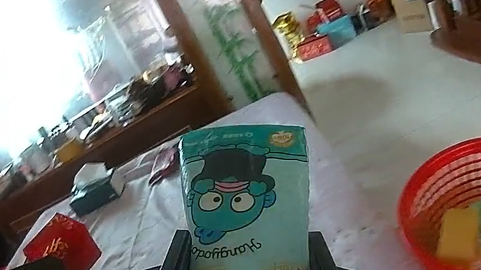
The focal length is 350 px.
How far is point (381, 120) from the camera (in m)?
2.13
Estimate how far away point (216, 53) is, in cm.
124.6
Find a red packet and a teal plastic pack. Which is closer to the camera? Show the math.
Red packet: at (65, 237), depth ≈ 19.9 cm
Teal plastic pack: at (244, 176), depth ≈ 11.6 cm
Comparison: 11.6 < 19.9
Closer: teal plastic pack
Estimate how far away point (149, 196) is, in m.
0.75
